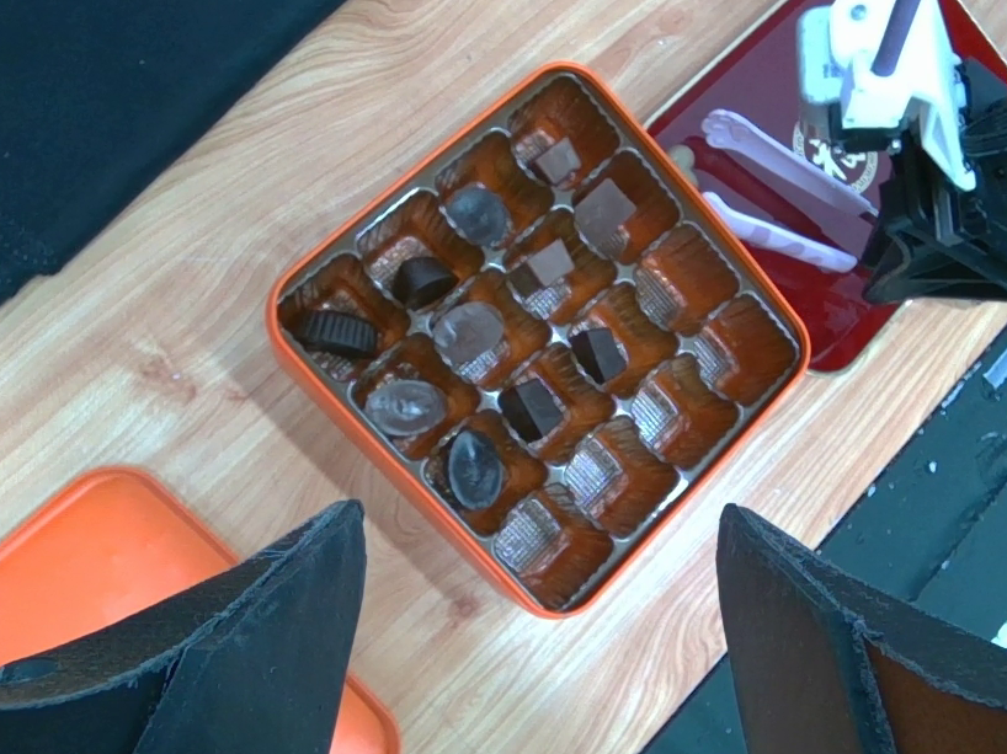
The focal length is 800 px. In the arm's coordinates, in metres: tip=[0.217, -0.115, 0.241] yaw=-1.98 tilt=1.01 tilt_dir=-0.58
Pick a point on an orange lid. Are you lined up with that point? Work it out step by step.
Orange lid: at (24, 584)
Going straight down, the gripper lands at: (417, 517)
Error right in the picture ≈ -0.158 m
Error up in the picture ≈ -0.029 m
Picture right, in the arm's axes = (cos(yaw), sin(yaw)) = (cos(-1.98), sin(-1.98)) = (-0.398, -0.917)
Picture up, in the arm's axes = (-sin(yaw), cos(yaw)) = (0.917, -0.398)
Move = error right × picture right + error up × picture up = -0.158 × (-0.398, -0.917) + (-0.029) × (0.917, -0.398) = (0.036, 0.156) m
Target = tip + move = (0.217, -0.115) + (0.036, 0.156) = (0.253, 0.041) m
Distance to move = √(0.036² + 0.156²) = 0.160 m
Lined up (within 0.02 m)? 0.160 ≥ 0.02, so no
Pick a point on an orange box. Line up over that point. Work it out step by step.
Orange box: at (299, 373)
Going straight down, the gripper lands at: (417, 517)
Error right in the picture ≈ -0.052 m
Error up in the picture ≈ 0.056 m
Picture right, in the arm's axes = (cos(yaw), sin(yaw)) = (cos(-1.98), sin(-1.98)) = (-0.398, -0.917)
Picture up, in the arm's axes = (-sin(yaw), cos(yaw)) = (0.917, -0.398)
Move = error right × picture right + error up × picture up = -0.052 × (-0.398, -0.917) + 0.056 × (0.917, -0.398) = (0.072, 0.025) m
Target = tip + move = (0.217, -0.115) + (0.072, 0.025) = (0.289, -0.090) m
Distance to move = √(0.072² + 0.025²) = 0.076 m
Lined up already (within 0.02 m)? 0.076 ≥ 0.02, so no
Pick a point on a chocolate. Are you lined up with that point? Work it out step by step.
Chocolate: at (533, 410)
Going straight down, the gripper lands at: (417, 517)
Error right in the picture ≈ 0.050 m
Error up in the picture ≈ 0.049 m
Picture right, in the arm's axes = (cos(yaw), sin(yaw)) = (cos(-1.98), sin(-1.98)) = (-0.398, -0.917)
Picture up, in the arm's axes = (-sin(yaw), cos(yaw)) = (0.917, -0.398)
Move = error right × picture right + error up × picture up = 0.050 × (-0.398, -0.917) + 0.049 × (0.917, -0.398) = (0.025, -0.065) m
Target = tip + move = (0.217, -0.115) + (0.025, -0.065) = (0.242, -0.180) m
Distance to move = √(0.025² + (-0.065)²) = 0.070 m
Lined up (within 0.02 m)? 0.070 ≥ 0.02, so no
